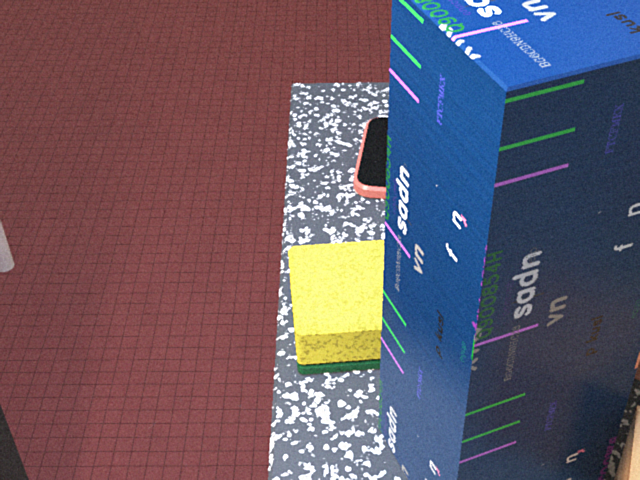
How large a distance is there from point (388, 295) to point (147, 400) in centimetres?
95.8

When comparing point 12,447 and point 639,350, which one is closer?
point 639,350

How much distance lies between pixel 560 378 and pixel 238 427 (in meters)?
0.939

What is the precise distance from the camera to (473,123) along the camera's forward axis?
255mm

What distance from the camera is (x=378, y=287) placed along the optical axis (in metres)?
0.443

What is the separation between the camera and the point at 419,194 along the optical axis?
11.93 inches

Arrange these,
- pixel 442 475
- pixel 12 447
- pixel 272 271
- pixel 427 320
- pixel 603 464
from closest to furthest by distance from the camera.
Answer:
pixel 427 320, pixel 442 475, pixel 603 464, pixel 12 447, pixel 272 271

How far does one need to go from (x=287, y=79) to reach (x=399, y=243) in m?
1.568

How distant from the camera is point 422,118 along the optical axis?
285mm

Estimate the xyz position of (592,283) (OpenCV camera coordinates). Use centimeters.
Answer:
(8.6, 1.4, 29.8)

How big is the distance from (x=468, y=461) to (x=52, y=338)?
1105 mm

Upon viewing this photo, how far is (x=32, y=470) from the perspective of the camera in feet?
3.872

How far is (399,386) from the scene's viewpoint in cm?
37.4

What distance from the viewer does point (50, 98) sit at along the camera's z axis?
182.9 centimetres

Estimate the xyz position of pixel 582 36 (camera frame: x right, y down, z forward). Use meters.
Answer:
(0.070, -0.054, 0.252)

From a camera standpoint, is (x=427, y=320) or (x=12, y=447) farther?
(x=12, y=447)

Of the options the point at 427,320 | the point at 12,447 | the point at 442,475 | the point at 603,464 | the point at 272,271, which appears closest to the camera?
the point at 427,320

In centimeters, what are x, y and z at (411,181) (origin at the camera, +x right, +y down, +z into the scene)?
(3.0, -1.9, 30.6)

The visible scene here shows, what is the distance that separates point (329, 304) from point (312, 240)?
0.278 feet

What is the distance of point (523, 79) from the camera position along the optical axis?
9.30 inches

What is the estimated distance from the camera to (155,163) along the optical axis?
1.663 meters

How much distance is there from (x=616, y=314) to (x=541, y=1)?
0.109 m
